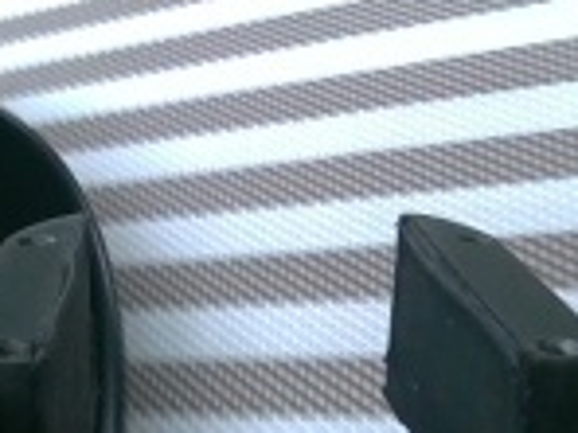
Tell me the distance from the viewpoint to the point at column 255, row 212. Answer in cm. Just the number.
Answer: 17.7
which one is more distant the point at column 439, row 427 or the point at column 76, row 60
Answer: point at column 76, row 60
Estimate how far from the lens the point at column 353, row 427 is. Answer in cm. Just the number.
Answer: 14.6
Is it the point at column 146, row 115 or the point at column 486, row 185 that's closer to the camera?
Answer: point at column 486, row 185
